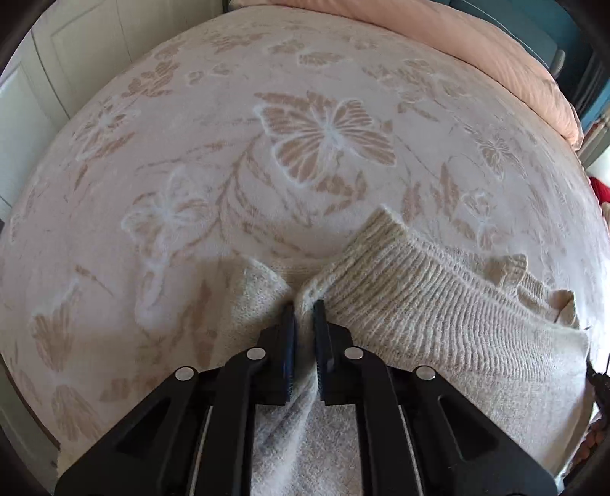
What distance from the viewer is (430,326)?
0.121 m

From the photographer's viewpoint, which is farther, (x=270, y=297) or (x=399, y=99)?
(x=399, y=99)

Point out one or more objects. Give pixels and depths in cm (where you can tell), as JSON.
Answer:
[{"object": "peach duvet", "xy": [496, 50]}, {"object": "pink butterfly-patterned bedspread", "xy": [214, 160], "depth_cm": 15.8}]

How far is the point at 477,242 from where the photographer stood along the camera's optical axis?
0.162m

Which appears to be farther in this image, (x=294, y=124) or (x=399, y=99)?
(x=399, y=99)

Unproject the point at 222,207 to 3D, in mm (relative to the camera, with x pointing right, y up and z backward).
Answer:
(-53, 26, -144)

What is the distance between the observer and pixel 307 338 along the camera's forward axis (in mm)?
107

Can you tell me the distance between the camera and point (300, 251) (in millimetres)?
140

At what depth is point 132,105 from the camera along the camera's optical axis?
179 millimetres

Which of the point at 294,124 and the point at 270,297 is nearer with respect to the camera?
the point at 270,297

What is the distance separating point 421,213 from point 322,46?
0.324 meters

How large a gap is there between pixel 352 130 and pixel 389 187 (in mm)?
67

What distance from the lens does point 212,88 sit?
19.6cm

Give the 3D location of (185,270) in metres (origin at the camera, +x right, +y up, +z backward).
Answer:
(-0.070, -0.013, -0.125)

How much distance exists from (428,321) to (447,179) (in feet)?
0.457

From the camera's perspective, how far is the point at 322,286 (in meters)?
0.126

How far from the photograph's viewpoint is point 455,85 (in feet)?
1.006

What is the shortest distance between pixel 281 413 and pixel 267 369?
39mm
